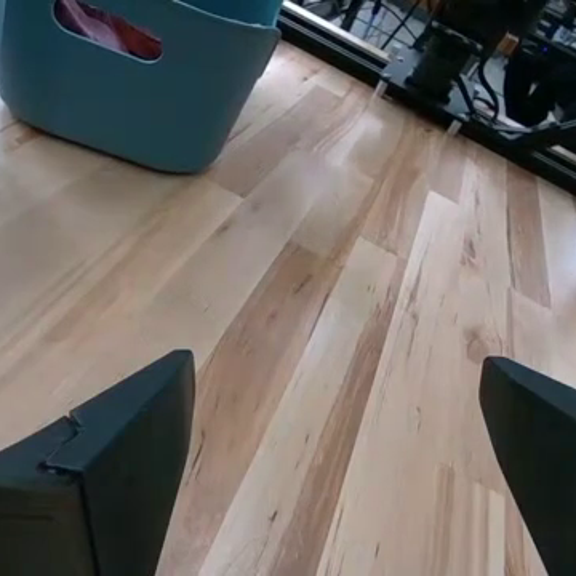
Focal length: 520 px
I want to know how far the teal bin seen at 146,111 is from the camera. No need to be exact. Write numbers in words.
Thirty-four centimetres.
Sideways distance, fingertips to the teal bin seen at 146,111? No need to be exact. Write numbers in words.
Left: twelve centimetres.
For the tool to point directly at the teal bin seen at 146,111, does it move up or down in the camera picture?
Up.
